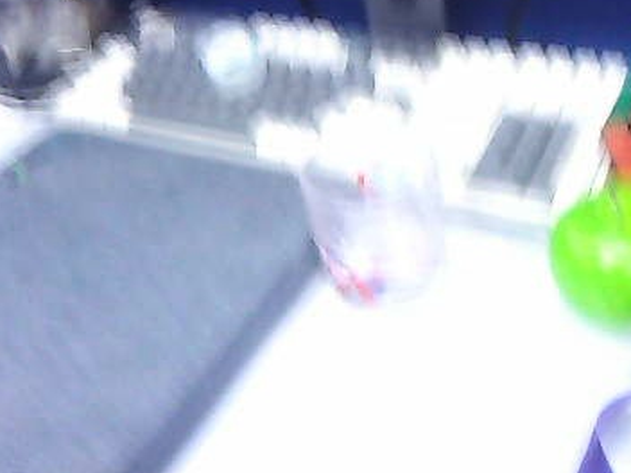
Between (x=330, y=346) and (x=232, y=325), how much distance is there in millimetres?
56

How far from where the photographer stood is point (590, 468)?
36.9cm

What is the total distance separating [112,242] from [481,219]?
0.768 ft

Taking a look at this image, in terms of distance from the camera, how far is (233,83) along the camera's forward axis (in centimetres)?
62.4

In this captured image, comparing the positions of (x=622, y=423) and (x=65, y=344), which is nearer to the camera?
(x=622, y=423)

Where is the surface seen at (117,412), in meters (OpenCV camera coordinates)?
(-0.097, 0.087, 0.435)

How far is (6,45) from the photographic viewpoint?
737 millimetres

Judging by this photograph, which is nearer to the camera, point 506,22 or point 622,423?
point 622,423

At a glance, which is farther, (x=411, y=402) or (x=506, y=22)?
(x=506, y=22)

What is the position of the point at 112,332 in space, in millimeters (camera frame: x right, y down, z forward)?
(-112, 52, 481)

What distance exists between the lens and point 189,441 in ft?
1.440

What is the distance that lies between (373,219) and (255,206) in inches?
4.62

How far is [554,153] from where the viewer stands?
19.43 inches

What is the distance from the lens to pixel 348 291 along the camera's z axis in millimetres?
475

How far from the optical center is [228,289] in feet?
1.592

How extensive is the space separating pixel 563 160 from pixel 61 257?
0.319 m

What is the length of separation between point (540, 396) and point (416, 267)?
10.1 centimetres

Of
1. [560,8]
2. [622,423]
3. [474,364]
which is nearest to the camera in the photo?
[622,423]

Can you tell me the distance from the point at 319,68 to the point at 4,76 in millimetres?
303

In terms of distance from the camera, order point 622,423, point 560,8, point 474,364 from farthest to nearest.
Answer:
point 560,8, point 474,364, point 622,423

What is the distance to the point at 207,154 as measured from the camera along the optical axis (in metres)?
0.589

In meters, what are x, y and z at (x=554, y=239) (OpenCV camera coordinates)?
(0.128, 0.002, 0.428)

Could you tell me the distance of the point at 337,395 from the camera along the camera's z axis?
1.462 ft
